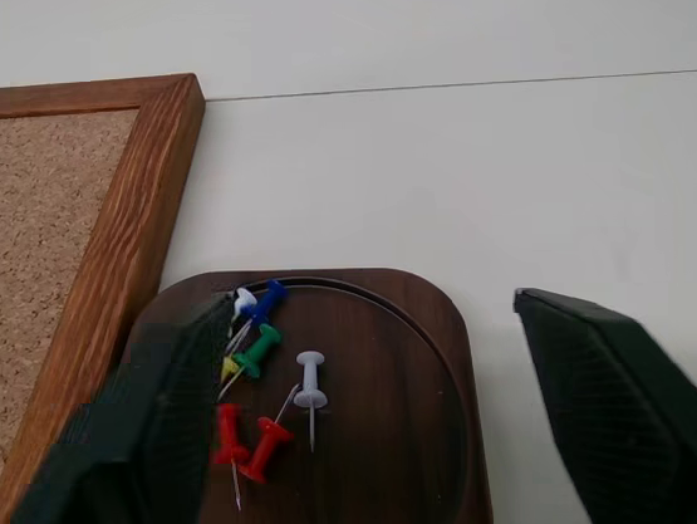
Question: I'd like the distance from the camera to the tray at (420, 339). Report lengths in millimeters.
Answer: Approx. 136 mm.

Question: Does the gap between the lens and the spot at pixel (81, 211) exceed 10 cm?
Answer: Yes.

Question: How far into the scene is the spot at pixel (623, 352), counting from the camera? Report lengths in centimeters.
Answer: Approx. 7.2 cm.

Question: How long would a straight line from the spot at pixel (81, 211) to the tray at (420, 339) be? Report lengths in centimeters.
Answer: Approx. 12.4 cm.

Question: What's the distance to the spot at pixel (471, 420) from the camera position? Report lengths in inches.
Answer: Approx. 4.8 in.

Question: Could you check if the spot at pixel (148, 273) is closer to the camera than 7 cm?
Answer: No.

